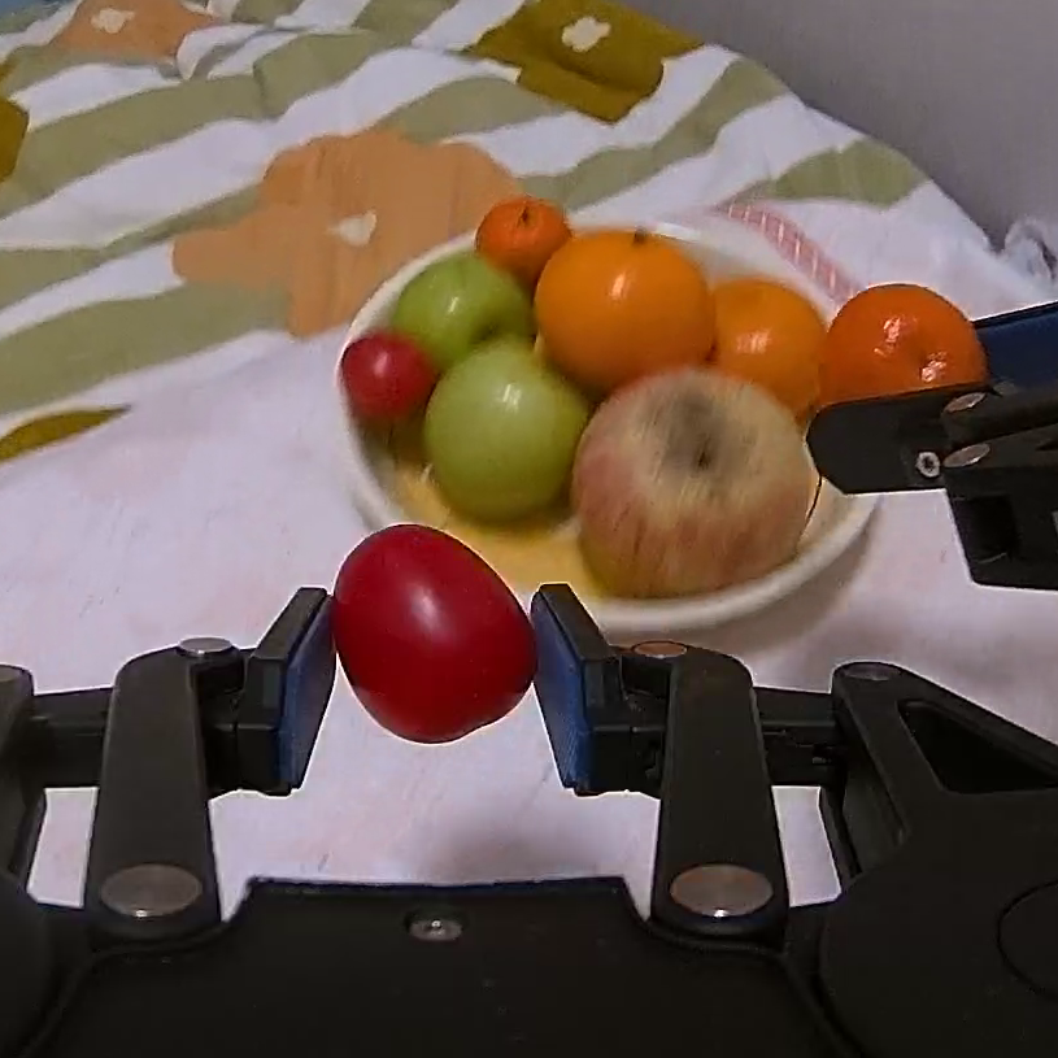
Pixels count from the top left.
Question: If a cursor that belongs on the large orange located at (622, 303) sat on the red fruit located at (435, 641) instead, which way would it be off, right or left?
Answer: left

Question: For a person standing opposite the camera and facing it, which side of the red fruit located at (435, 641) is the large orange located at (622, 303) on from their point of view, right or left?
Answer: left

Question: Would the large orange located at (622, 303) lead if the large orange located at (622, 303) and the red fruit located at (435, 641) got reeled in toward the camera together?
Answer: no

